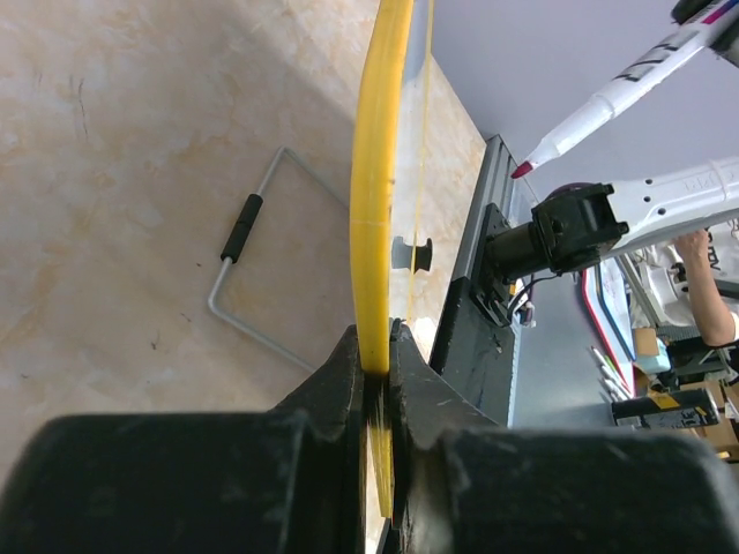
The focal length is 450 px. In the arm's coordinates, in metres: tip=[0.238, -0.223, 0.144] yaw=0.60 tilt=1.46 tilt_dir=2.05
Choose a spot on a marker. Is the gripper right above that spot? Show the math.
Marker: at (699, 31)
Where the gripper would land: (189, 406)
Gap right in the image: about 0.022 m
Gap up in the image: about 0.072 m
Image right, in the arm's axes = (cos(yaw), sin(yaw)) = (cos(0.60), sin(0.60)) = (0.825, 0.565)
Image up, in the arm's axes = (-sin(yaw), cos(yaw)) = (-0.565, 0.825)
Move = gap right * image right + gap up * image up = 0.022 * (0.825, 0.565) + 0.072 * (-0.565, 0.825) = (-0.023, 0.072) m
New position = tip + move = (0.238, -0.223) + (-0.023, 0.072) = (0.215, -0.151) m
Distance to move = sqrt((-0.023)^2 + 0.072^2) = 0.076 m
Lined up (within 0.02 m)? 0.076 >= 0.02, so no
